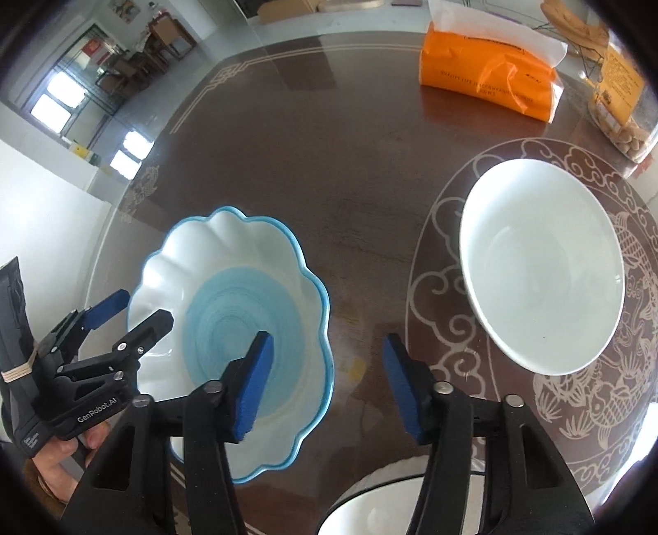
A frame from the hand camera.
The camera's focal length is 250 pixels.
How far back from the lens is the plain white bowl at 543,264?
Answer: approx. 11.3 cm
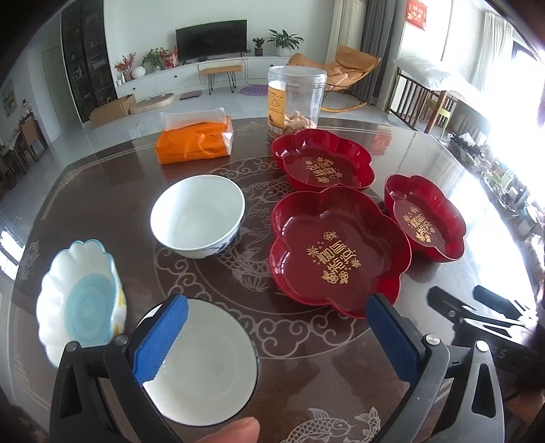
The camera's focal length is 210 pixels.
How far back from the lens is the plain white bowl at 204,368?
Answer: approx. 15.7 cm
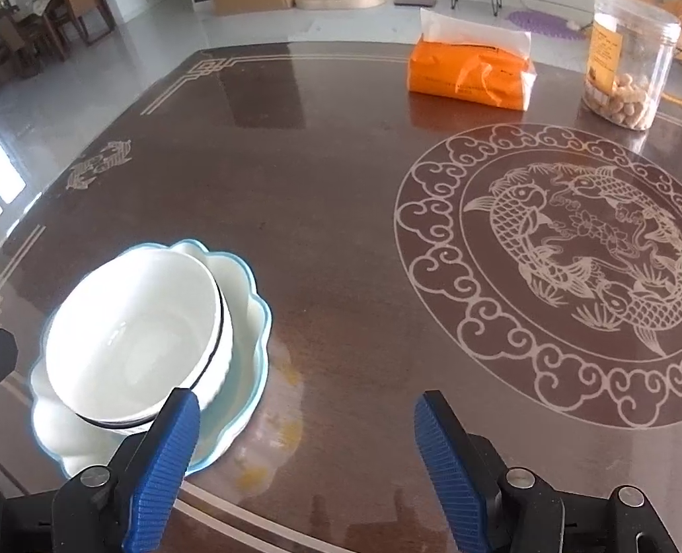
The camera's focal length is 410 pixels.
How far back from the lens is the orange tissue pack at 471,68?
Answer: approx. 40.8 cm
